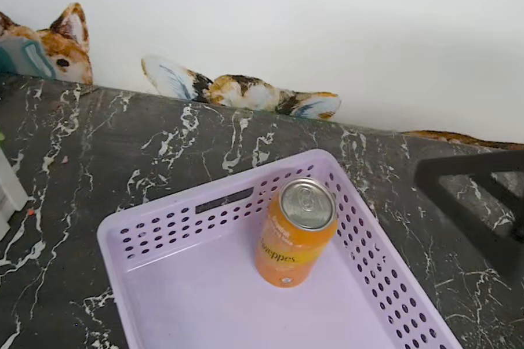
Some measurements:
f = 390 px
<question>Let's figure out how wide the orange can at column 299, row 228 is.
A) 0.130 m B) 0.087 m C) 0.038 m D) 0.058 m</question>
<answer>D)</answer>
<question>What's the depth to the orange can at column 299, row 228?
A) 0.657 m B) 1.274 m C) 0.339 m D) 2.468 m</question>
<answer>C)</answer>
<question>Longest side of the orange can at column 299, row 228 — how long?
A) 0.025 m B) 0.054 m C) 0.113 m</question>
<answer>C)</answer>
